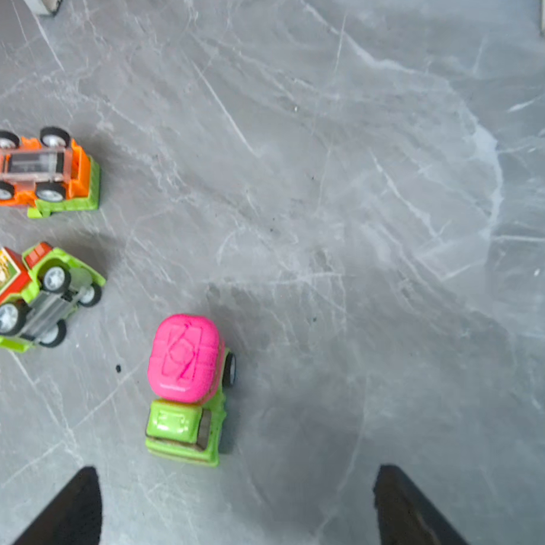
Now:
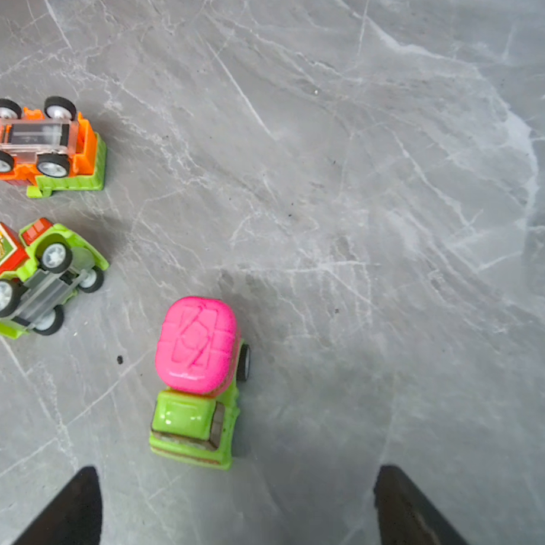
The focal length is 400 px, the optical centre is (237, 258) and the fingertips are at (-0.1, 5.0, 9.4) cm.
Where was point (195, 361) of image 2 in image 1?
[182, 374]
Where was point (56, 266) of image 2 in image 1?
[57, 288]
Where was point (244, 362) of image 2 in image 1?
[230, 370]
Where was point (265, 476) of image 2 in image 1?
[250, 471]
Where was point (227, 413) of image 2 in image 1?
[214, 417]
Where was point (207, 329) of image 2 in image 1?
[193, 345]
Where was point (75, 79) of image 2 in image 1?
[68, 101]
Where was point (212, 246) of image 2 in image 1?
[200, 261]
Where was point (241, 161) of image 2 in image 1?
[226, 178]
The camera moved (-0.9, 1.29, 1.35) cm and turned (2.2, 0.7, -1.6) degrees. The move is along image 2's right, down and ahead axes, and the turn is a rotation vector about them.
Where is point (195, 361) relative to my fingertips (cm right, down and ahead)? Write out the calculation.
Same point in image 1: (182, 374)
Lens distortion: small
Corrected for the turn = (182, 374) rotated by (-2.2, -0.7, 1.6) degrees = (173, 389)
Parallax in y = 389 - 361 = 28 px
Pixels from centre = 389 - 258 = 131 px
Depth = (focal length × move down - pixels from centre × move ahead) / parallax = (400 × 1.29 - 131 × 1.35) / 28 = (516 - 176.85) / 28 = 339.15 / 28 = 12.1 cm
Right of the camera ≈ -1.3 cm
Down from the camera ≈ 2.9 cm
Offset = (right, down, depth) - fingertips = (-1.3, 2.9, 12.1) - (-0.1, 5.0, 9.4) = (-1.2, -2.1, 2.7) cm
Between the fingers? no
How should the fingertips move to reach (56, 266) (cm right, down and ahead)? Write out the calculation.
Same point in image 1: (57, 288)
Lens distortion: small
Corrected for the turn = (57, 288) rotated by (-2.2, -0.7, 1.6) degrees = (49, 299)
Parallax in y = 299 - 266 = 33 px
Pixels from centre = 299 - 258 = 41 px
Depth = (focal length × move down - pixels from centre × move ahead) / parallax = (400 × 1.29 - 41 × 1.35) / 33 = (516 - 55.35) / 33 = 460.65 / 33 = 14.0 cm
Right of the camera = (x - centre x) × depth / focal length = (56 - 237) × 14.0 / 400 = -6.3 cm
Down from the camera = (y - centre y) × depth / focal length = (266 - 258) × 14.0 / 400 = 0.3 cm
Offset = (right, down, depth) - fingertips = (-6.3, 0.3, 14.0) - (-0.1, 5.0, 9.4) = (-6.2, -4.7, 4.6) cm
Between the fingers? no
